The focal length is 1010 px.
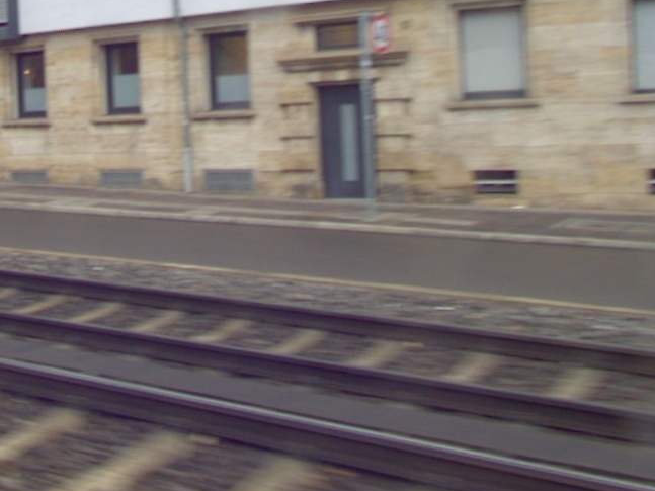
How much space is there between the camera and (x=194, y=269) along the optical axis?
11.8 meters

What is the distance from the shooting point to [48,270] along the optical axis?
11.1 metres

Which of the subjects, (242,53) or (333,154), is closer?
(333,154)

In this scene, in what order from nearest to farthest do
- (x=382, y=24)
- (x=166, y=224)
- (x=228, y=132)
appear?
(x=166, y=224) → (x=382, y=24) → (x=228, y=132)

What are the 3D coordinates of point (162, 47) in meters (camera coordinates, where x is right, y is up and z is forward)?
(-3.20, 3.82, 19.98)

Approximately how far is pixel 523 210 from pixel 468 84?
7.32ft

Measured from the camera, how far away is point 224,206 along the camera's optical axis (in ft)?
61.5

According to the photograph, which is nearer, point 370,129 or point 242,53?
point 370,129

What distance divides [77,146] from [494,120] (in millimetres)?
8579

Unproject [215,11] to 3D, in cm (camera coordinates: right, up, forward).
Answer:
(-206, 431, 1918)

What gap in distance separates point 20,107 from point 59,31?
7.66 ft

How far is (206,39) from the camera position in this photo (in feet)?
65.4

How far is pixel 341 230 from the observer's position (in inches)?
619

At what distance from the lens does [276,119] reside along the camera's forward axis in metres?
19.2

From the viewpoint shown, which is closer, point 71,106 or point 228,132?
point 228,132

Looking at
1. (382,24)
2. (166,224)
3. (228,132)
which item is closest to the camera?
(166,224)

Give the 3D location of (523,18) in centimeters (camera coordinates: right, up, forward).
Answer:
(320, 370, 1786)

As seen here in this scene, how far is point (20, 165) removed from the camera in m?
21.9

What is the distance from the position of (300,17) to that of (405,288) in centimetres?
923

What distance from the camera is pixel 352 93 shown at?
1878 centimetres

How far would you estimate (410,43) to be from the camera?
18.0 m

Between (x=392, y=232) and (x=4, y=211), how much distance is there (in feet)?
24.7

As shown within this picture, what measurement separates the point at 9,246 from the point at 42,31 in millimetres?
8558
